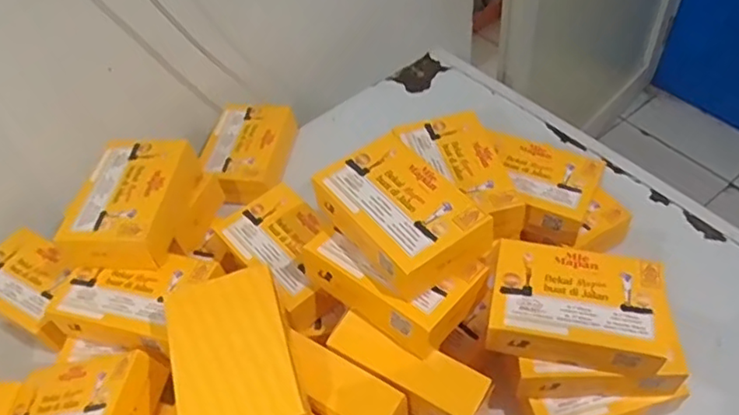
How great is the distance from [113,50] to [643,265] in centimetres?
73.0

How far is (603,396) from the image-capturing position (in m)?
0.586

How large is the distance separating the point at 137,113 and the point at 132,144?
0.502 ft

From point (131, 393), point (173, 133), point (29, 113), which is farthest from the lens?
point (173, 133)

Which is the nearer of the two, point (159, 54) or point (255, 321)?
point (255, 321)

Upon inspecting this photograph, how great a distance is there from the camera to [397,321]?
561 millimetres

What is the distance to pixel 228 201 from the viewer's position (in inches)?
34.37

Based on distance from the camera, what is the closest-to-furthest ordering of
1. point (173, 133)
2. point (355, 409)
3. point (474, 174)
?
point (355, 409) → point (474, 174) → point (173, 133)

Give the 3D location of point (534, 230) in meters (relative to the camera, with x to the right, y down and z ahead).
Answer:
(0.199, 0.028, 0.724)

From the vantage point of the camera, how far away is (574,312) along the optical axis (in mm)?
546

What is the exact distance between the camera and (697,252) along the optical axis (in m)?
0.777

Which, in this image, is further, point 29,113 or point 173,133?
point 173,133

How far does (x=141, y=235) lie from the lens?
66.9 cm

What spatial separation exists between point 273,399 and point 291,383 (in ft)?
0.065

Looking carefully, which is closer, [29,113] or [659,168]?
[29,113]

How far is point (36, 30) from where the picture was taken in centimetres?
82.6

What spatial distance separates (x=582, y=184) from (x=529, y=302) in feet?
0.714

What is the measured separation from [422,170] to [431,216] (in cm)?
6.2

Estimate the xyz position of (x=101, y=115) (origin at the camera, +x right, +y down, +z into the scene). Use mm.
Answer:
(-380, -131, 890)

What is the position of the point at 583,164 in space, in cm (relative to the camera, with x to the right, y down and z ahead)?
(25.7, -5.2, 72.1)

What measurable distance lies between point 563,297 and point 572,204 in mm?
172

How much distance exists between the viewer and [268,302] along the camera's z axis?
0.572m

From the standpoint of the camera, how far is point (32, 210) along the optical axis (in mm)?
907
